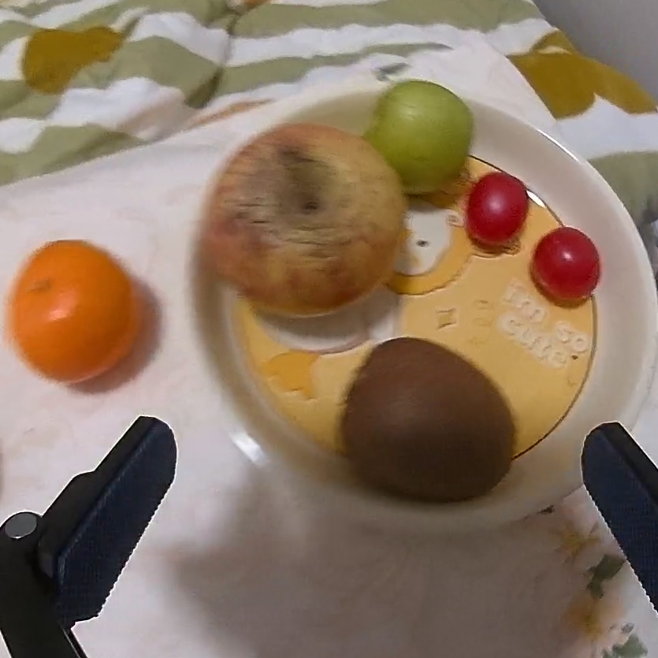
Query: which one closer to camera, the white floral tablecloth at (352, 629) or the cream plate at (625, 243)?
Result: the white floral tablecloth
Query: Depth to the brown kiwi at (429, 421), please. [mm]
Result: 146 millimetres
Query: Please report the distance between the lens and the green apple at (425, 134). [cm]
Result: 19.4 centimetres
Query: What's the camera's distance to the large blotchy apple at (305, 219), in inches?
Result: 6.0 inches
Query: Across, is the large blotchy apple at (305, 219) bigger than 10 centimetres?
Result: no
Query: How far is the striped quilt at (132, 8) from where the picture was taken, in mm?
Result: 555 millimetres
